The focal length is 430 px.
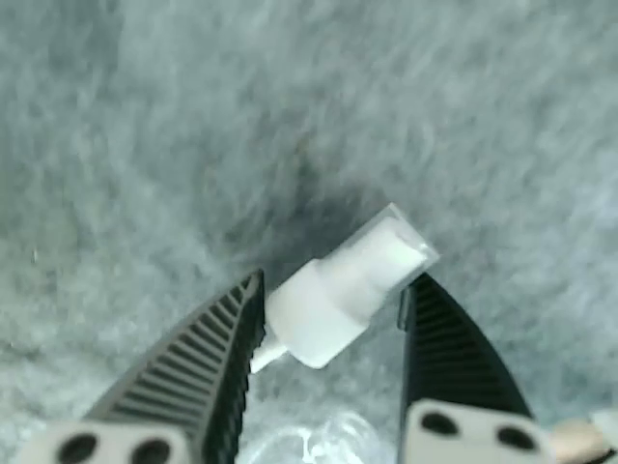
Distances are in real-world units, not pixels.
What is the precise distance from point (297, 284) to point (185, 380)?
38 millimetres

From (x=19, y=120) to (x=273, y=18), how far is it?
0.067 m

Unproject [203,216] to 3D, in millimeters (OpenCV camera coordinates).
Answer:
(-29, -5, 123)

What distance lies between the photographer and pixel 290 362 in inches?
5.87

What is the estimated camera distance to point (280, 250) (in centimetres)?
12.9

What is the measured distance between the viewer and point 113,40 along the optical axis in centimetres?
10.0

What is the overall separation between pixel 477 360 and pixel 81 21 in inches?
4.45

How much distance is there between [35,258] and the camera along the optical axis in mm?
129

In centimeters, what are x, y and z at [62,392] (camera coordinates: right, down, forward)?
(-8.6, 5.6, 15.4)

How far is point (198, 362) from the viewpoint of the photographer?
0.095 m

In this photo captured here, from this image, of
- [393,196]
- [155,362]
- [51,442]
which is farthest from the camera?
[393,196]

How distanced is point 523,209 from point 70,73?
12.2cm

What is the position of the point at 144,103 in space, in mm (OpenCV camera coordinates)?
(-40, -32, 107)

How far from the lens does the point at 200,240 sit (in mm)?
127

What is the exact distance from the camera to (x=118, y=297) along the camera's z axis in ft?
0.446

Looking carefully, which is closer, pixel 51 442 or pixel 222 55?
pixel 51 442

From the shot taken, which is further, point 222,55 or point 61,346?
point 61,346

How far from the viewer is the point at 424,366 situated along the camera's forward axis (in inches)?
3.66

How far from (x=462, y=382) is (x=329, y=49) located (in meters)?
0.078

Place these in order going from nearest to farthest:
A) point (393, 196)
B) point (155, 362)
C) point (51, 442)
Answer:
point (51, 442), point (155, 362), point (393, 196)

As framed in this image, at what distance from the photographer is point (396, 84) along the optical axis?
0.349 ft

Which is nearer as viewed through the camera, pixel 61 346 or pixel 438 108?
pixel 438 108

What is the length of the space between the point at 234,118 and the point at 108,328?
0.268 feet
